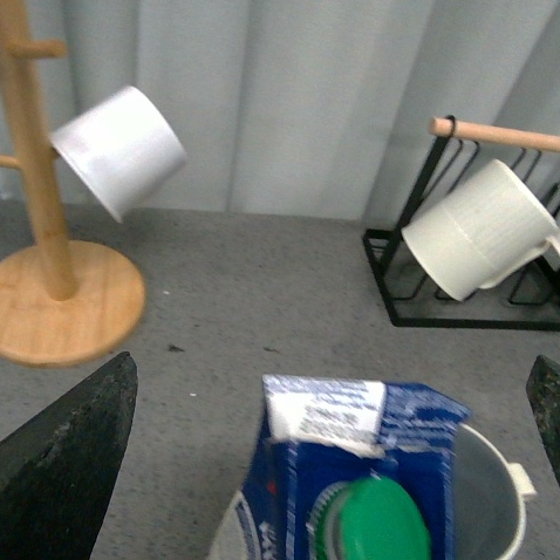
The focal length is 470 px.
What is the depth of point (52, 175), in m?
0.300
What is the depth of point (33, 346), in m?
0.345
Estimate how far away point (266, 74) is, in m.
0.429
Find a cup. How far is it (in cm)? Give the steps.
Pixel: (120, 147)
Opposite edges: (83, 180), (160, 114)
Apparent size = √((160 - 83)² + (180 - 114)²) = 101 px
Real size ≈ 6.6 cm
Depth = focal length × real size / apparent size = 470 × 6.6 / 101 = 30.7 cm
